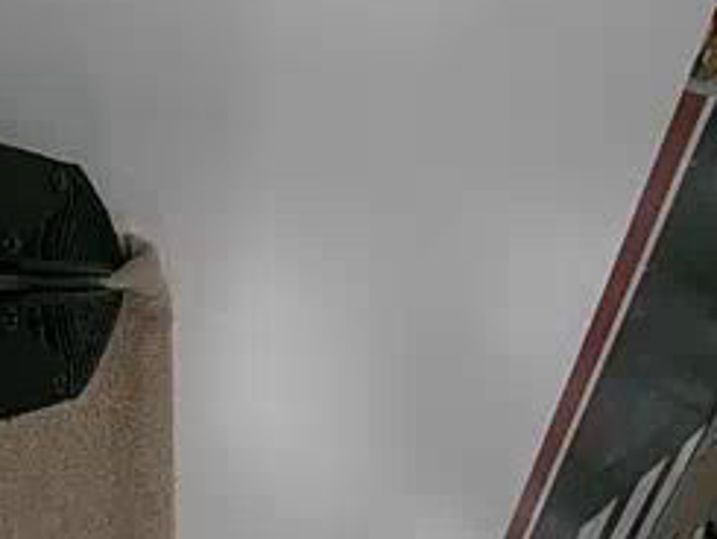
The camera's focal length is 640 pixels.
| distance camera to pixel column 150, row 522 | 25.3 centimeters |
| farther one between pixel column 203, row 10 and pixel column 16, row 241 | pixel column 203, row 10 |
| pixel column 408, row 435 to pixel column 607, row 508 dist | 473.3 centimeters |
